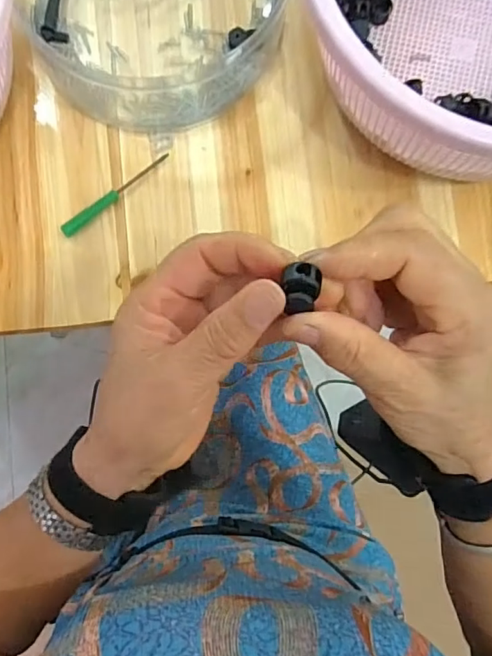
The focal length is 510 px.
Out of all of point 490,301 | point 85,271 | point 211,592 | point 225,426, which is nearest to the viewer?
point 490,301

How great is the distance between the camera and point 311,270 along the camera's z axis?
0.709 ft

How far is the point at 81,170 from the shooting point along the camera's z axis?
0.41 m

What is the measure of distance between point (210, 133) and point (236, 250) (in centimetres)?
22.1

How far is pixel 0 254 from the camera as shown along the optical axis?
38.7 cm

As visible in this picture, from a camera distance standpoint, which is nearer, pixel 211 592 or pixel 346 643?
pixel 346 643

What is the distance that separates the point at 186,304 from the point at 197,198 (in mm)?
190

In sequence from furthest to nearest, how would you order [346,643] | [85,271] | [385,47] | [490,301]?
[385,47], [85,271], [346,643], [490,301]

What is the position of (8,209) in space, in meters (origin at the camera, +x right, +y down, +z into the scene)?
(-0.183, -0.087, 0.397)

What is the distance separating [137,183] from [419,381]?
0.28 m

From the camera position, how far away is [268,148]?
41.9cm

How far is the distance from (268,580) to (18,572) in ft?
0.53

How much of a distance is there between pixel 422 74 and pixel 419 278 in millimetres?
286

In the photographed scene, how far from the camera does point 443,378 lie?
0.22 m

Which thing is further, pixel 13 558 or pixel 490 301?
pixel 13 558

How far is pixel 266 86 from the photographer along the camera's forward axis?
0.43m

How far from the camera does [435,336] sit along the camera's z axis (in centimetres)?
21.8

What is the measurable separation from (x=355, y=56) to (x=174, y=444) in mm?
243

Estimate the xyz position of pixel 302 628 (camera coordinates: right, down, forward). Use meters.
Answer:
(0.029, 0.157, 0.246)

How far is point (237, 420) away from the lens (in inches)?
24.99

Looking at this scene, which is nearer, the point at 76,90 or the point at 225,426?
the point at 76,90

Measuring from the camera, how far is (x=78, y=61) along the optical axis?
422 millimetres

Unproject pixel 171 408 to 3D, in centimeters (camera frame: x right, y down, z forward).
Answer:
(-3.3, 3.7, 21.7)
